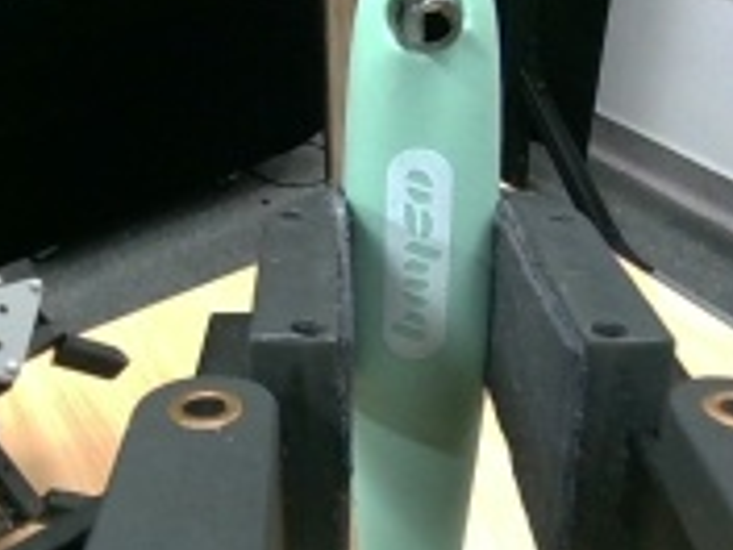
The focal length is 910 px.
Could you tell me how far apart the spot at (206, 427) and the spot at (447, 514) really are?
(A) 3 in
(B) 2 in
(C) 6 in
(D) 4 in
A
Could you tell me how far apart the spot at (539, 110) and the spot at (506, 347) really are?
(A) 61 in
(B) 109 in
A
Could you tell me how far apart the spot at (177, 89) and the spot at (343, 222) really are?
(A) 22 in
(B) 37 in
(C) 61 in
C
Could you check if the spot at (343, 222) is closer to the camera than 3 in?
(A) No
(B) Yes
A
How far away does the spot at (447, 514) sit from the point where this was shot?
(A) 5 in
(B) 8 in
A
The spot at (506, 347) and the spot at (177, 89): which is further from the camera?
(A) the spot at (506, 347)
(B) the spot at (177, 89)
B
